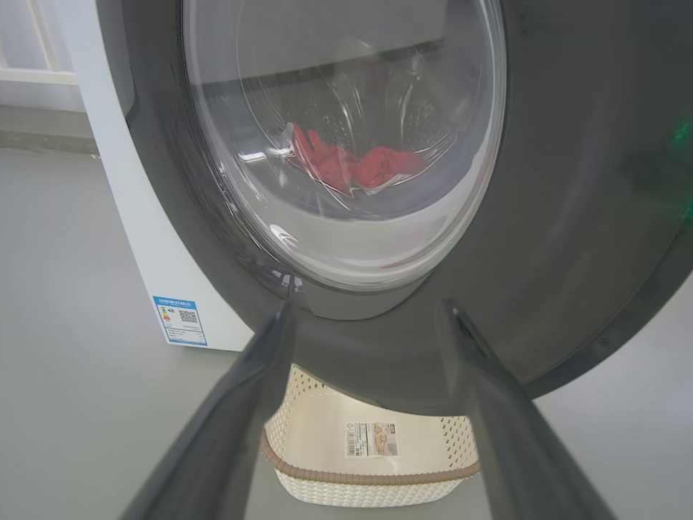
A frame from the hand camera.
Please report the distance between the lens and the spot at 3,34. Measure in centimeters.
97.3 cm
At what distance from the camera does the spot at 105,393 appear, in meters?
0.574 m
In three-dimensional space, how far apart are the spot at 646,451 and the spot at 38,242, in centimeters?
131.8 cm
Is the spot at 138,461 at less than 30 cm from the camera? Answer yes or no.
no
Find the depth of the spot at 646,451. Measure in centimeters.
53.6 cm
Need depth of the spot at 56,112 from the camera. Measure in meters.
1.158 m
